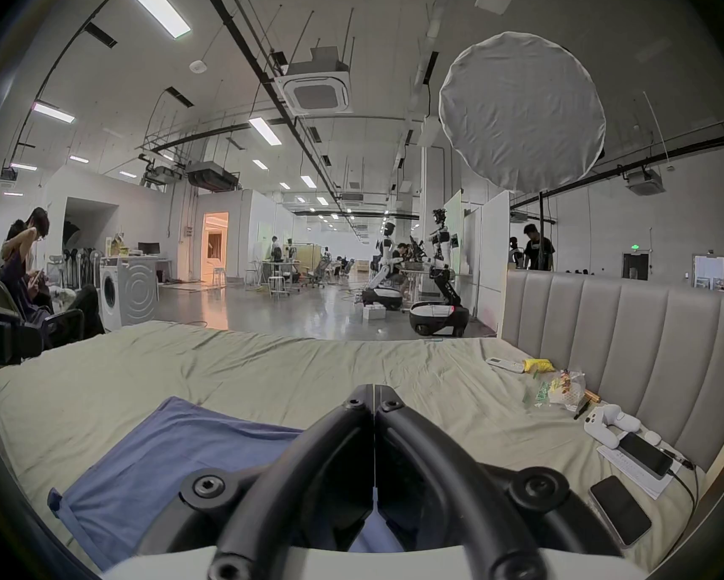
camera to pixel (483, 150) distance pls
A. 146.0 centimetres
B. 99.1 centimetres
B.
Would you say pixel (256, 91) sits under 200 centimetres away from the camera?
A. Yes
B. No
B.
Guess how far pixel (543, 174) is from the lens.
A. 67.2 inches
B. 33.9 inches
B.
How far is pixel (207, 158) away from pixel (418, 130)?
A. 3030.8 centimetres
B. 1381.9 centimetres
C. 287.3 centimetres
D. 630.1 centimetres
D.
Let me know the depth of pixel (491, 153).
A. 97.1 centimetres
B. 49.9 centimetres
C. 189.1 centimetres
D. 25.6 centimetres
A.
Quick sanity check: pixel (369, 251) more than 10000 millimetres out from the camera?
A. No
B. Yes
A.
